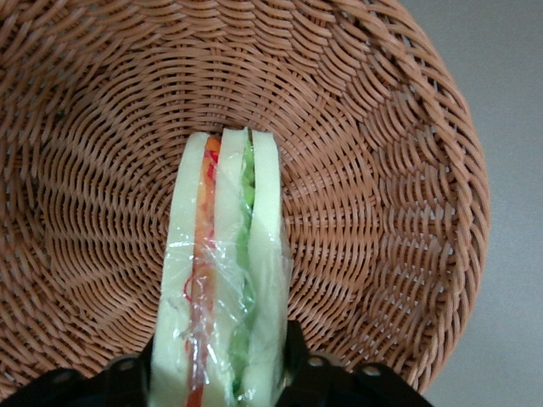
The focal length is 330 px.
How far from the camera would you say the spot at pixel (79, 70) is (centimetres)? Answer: 18.1 centimetres
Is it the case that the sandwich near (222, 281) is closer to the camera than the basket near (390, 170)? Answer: yes
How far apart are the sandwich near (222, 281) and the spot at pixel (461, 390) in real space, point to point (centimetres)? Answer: 22.0 centimetres
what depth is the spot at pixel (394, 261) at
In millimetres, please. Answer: 195 millimetres
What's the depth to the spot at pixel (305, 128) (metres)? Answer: 0.190 metres
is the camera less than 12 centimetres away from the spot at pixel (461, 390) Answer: no
